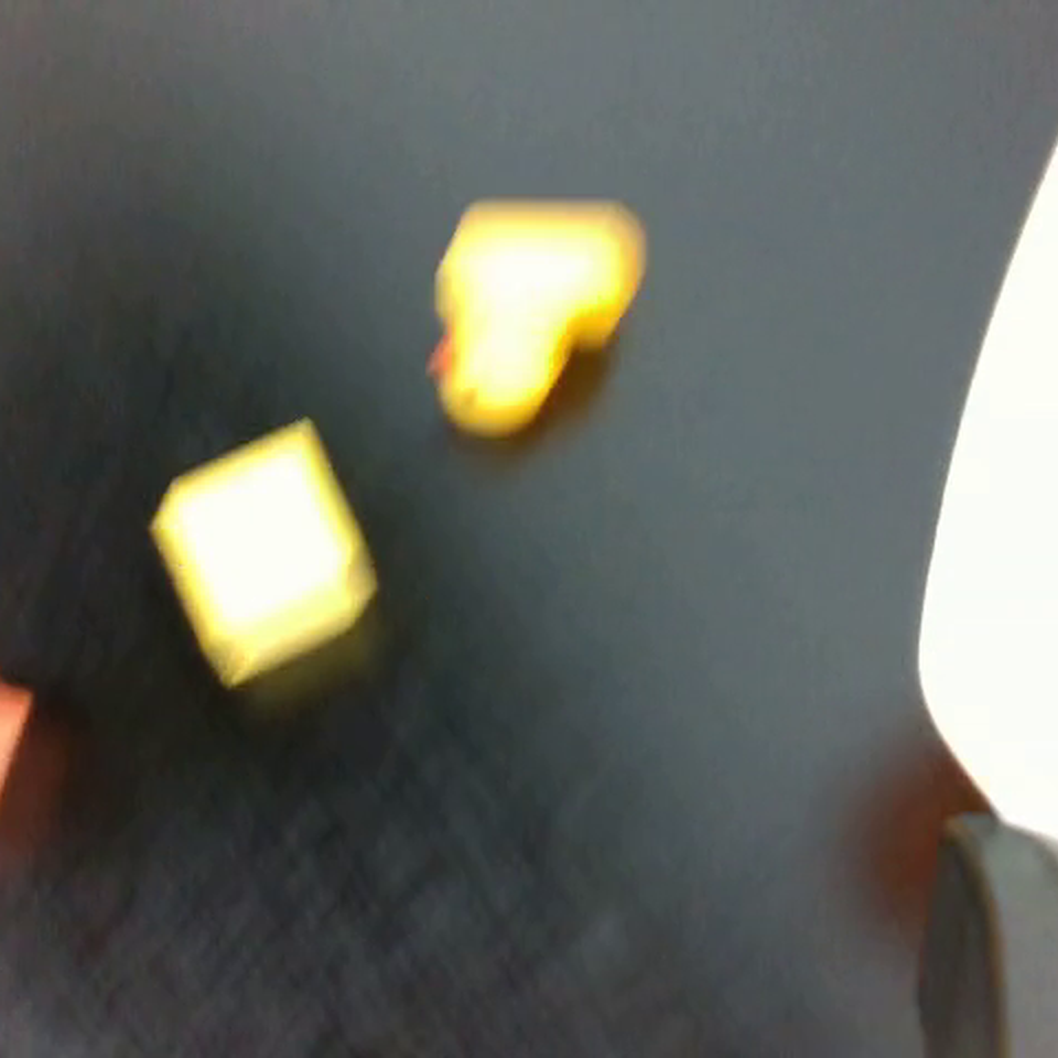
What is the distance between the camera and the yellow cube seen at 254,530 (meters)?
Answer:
Estimated at 0.337 m.
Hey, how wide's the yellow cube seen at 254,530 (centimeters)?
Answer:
Around 4.9 cm across.
